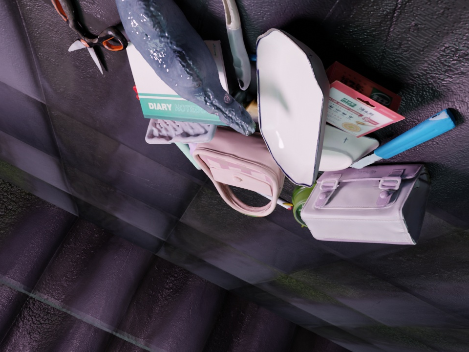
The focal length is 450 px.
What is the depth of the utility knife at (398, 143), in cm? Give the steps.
Opposite edges: (351, 167), (453, 116)
True span parallel to the image plane: about 18.3 cm
Span in the image = sqrt((453 - 351)^2 + (167 - 116)^2) = 114 px
Depth = focal length * true span / span in the image = 450 * 18.3 / 114 = 72.2 cm
